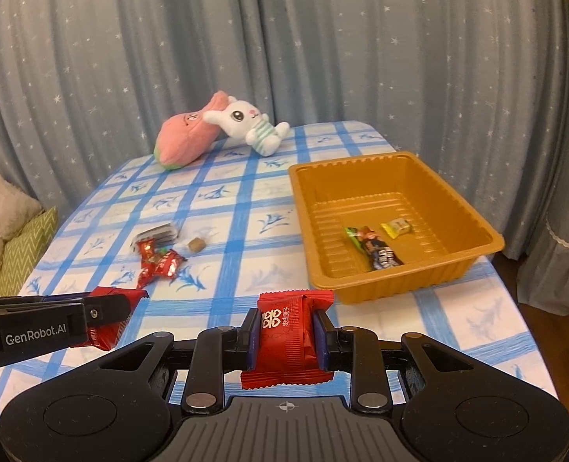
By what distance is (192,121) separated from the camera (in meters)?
0.657

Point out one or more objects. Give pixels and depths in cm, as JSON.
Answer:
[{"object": "dark wrapped bar", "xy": [377, 249], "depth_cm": 33.3}, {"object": "orange tray", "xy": [479, 226], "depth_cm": 27.9}, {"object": "small yellow sweet", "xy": [399, 226], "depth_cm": 37.8}]

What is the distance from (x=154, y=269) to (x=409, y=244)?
349 millimetres

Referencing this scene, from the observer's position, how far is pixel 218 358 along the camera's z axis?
7.4 centimetres

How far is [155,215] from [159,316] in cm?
26.0

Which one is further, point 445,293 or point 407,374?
point 445,293

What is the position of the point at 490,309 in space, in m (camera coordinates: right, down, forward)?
(0.227, 0.083, 0.256)

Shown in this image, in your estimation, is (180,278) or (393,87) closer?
(180,278)

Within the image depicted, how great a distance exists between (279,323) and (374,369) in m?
0.063

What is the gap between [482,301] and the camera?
0.267 m

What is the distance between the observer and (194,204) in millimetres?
532

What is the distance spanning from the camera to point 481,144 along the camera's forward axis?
90.4 centimetres

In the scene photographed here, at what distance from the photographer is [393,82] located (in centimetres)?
79.8

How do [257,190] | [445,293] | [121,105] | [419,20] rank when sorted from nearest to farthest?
[445,293] < [257,190] < [419,20] < [121,105]

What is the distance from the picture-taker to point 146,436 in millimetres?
41

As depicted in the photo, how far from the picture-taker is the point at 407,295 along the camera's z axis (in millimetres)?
297

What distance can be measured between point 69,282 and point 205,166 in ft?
1.365

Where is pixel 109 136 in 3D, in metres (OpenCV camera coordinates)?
(-0.621, -0.344, 0.880)
